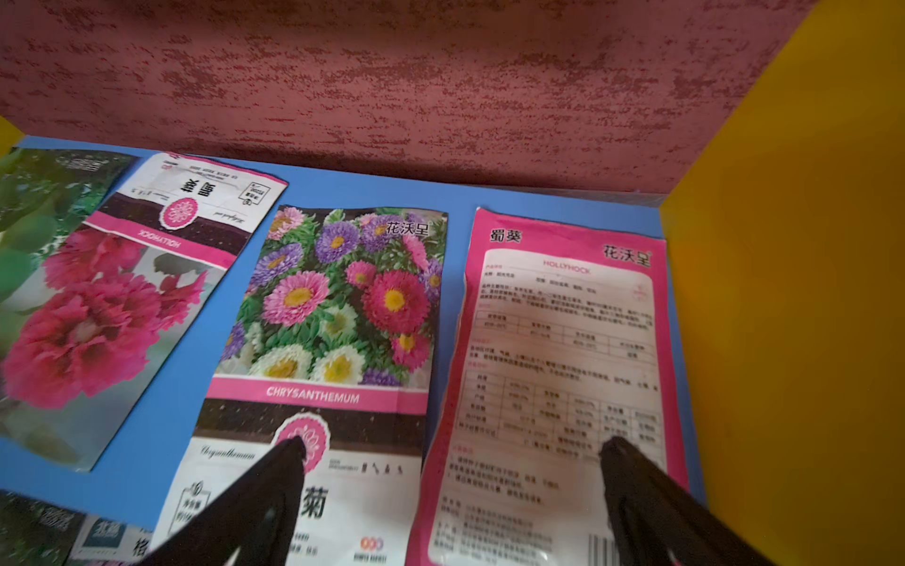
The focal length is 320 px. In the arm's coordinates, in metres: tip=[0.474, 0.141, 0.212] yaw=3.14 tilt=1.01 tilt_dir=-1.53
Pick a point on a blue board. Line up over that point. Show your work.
Blue board: pixel (124, 488)
Going straight down, the gripper lands at: (454, 466)
Gap right in the picture: about -0.148 m
Gap up in the picture: about -0.009 m
Picture right, in the arm's axes = (cos(yaw), sin(yaw)) = (cos(3.14), sin(3.14)) = (-1.000, 0.002)
Picture up, in the arm's axes = (-sin(yaw), cos(yaw)) = (-0.002, -1.000)
Move = gap right * picture right + gap up * picture up = -0.148 * (-1.000, 0.002) + (-0.009) * (-0.002, -1.000) = (0.148, 0.009) m
New position = tip + move = (0.474, 0.141) + (0.148, 0.009) = (0.622, 0.150) m
Distance to move = sqrt(0.148^2 + 0.009^2) = 0.148 m
Lined up before the move (within 0.02 m)? 0.148 >= 0.02, so no
